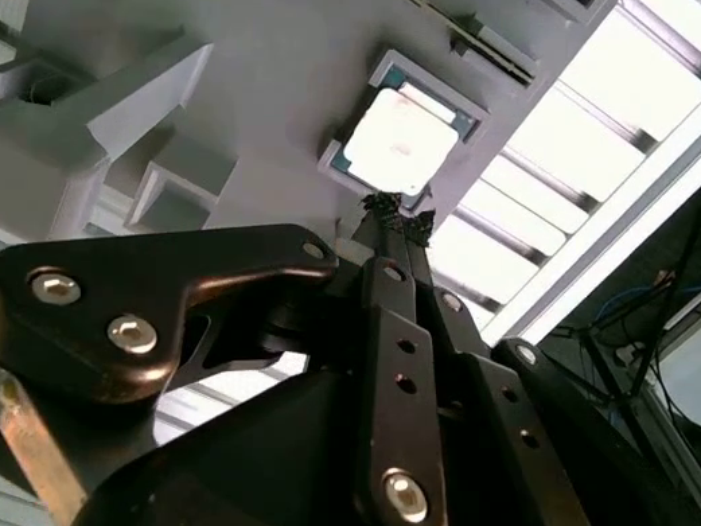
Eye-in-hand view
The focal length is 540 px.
depth excess of pixel 607,361 over pixel 154,174: 36.6 inches
proximity winner pixel 475,193 vs pixel 369,335: pixel 369,335
pixel 246,93 / pixel 475,193 distance: 5.0 inches
pixel 588,186 observed depth: 11.1 inches
